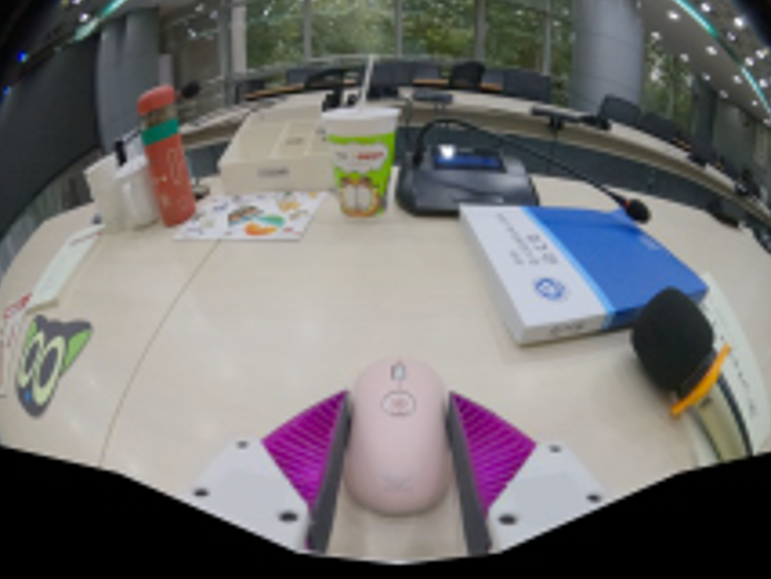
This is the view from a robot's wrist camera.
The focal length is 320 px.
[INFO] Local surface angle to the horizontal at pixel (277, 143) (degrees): 30°
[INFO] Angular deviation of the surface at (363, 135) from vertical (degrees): 2°
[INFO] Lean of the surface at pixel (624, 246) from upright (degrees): 89°
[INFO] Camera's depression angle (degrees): 41°
